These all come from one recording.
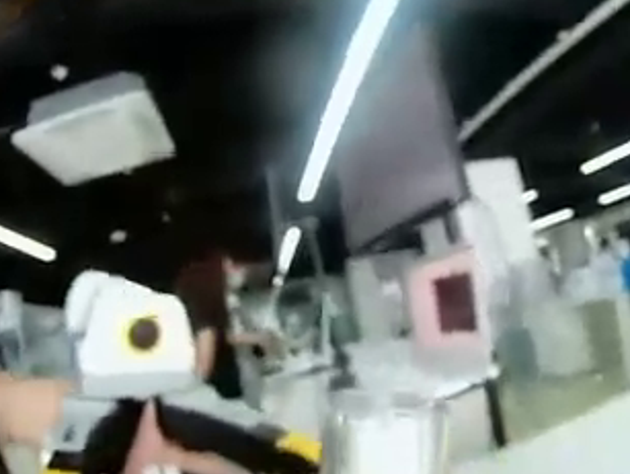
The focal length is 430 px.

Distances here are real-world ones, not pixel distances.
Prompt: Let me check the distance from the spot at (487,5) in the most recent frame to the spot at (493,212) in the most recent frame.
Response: Roughly 2.52 m

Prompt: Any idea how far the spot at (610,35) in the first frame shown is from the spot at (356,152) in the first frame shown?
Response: Roughly 2.89 m

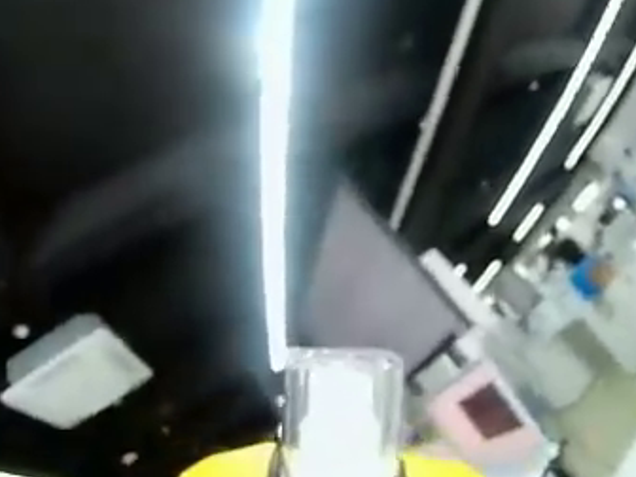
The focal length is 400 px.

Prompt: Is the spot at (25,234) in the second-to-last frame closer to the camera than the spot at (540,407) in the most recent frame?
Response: Nope

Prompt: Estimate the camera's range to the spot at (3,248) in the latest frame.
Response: Roughly 1.74 m

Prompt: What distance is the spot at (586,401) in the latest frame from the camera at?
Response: Roughly 2.79 m

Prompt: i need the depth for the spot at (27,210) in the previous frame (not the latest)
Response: Roughly 3.86 m

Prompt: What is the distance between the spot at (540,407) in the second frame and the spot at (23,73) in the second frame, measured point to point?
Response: Roughly 4.77 m

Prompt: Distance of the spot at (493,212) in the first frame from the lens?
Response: Roughly 4.49 m

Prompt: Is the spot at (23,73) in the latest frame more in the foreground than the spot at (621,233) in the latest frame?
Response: Yep

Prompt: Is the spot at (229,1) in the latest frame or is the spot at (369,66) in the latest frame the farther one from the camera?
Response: The spot at (369,66) in the latest frame

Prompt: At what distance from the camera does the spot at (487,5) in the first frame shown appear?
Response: Roughly 2.51 m

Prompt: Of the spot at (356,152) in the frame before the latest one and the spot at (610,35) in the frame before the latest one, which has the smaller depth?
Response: The spot at (356,152) in the frame before the latest one

